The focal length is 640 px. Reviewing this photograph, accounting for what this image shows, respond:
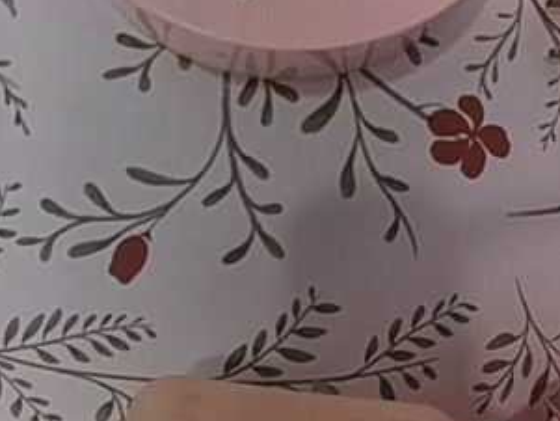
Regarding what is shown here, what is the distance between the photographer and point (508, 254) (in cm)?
13.9

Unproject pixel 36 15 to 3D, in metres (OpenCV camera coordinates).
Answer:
(-0.056, -0.044, 0.133)

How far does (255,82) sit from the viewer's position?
0.14 meters

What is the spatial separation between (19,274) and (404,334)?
0.286 ft

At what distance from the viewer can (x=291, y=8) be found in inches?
4.21

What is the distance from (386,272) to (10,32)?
10.1 cm

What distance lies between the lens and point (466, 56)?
13.7cm

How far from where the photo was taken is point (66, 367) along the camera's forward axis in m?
0.14

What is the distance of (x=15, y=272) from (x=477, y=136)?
10.8 cm

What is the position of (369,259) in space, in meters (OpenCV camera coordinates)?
(0.019, 0.011, 0.138)

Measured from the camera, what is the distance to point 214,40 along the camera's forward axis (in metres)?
0.11

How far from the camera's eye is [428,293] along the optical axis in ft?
0.46

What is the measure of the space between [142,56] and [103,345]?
65mm

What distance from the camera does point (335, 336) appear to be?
0.14 meters

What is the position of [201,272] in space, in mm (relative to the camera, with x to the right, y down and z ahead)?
(-17, 14, 136)

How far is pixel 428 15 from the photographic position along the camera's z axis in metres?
0.11

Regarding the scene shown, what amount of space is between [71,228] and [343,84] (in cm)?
6.7

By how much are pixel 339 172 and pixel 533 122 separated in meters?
0.05
